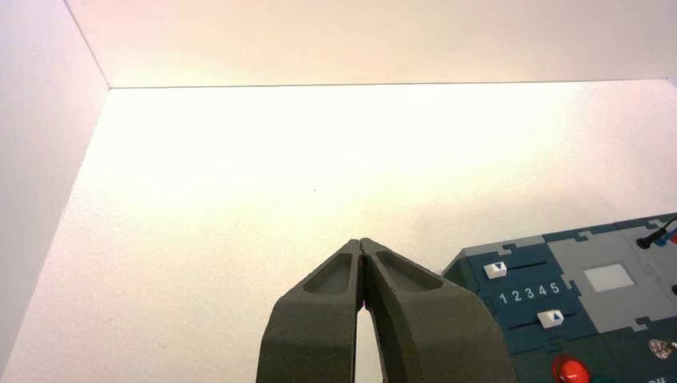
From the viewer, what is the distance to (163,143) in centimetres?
54.4

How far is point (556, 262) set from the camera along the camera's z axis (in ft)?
1.231

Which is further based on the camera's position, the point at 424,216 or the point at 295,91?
the point at 295,91

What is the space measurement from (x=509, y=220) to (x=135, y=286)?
0.511m

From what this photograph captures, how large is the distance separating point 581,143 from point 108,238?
76.5 cm

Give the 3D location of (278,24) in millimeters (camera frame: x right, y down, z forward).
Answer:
(-95, -269, 549)

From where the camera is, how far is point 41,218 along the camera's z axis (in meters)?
0.421

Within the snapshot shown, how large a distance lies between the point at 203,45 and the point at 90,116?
20.9 centimetres

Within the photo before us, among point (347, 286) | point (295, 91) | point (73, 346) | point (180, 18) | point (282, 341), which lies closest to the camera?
point (282, 341)

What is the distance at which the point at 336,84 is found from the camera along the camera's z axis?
2.143 ft

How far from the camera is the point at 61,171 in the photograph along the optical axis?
1.515 feet

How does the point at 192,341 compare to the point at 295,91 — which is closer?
the point at 192,341

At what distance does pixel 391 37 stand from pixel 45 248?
23.15 inches

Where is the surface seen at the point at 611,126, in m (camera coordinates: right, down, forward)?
(0.514, -0.125, 0.641)

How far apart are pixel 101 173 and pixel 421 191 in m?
0.474

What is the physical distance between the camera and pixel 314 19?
0.549 meters

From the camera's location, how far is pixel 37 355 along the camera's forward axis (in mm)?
366

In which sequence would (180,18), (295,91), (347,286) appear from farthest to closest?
1. (295,91)
2. (180,18)
3. (347,286)

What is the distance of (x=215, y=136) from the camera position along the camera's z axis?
56.0cm

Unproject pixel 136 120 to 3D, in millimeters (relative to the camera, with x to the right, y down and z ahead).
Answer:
(-332, -121, 569)

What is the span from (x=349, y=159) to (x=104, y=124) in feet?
1.316

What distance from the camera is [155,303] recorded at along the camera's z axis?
0.405 metres
